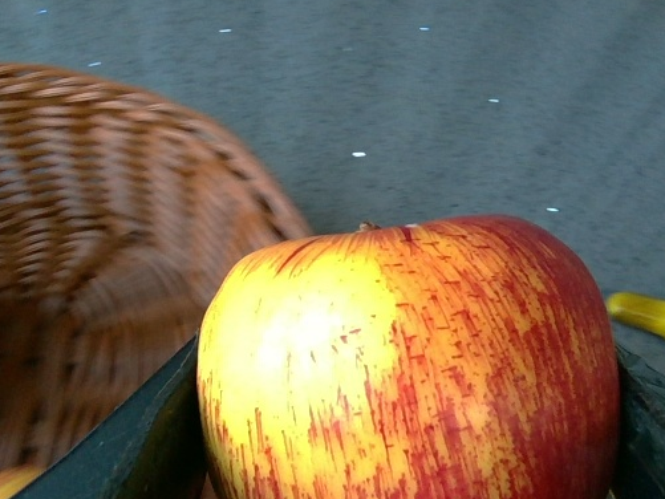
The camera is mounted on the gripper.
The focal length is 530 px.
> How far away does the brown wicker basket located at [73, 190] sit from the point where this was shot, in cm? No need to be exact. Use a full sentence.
The distance from the camera to the brown wicker basket located at [73, 190] is 23 centimeters.
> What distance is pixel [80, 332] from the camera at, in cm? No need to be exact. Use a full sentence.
Pixel [80, 332] lies at roughly 21 centimeters from the camera.
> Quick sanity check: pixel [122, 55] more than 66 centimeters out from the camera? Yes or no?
no
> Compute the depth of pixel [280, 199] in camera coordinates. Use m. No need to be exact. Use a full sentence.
From the viewpoint of this photo, pixel [280, 199] is 0.19 meters away.
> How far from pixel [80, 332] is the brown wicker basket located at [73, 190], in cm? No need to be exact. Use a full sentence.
Measured point to point, the brown wicker basket located at [73, 190] and pixel [80, 332] are 6 centimeters apart.
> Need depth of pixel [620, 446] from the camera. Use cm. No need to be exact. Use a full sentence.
The camera sees pixel [620, 446] at a depth of 8 centimeters.
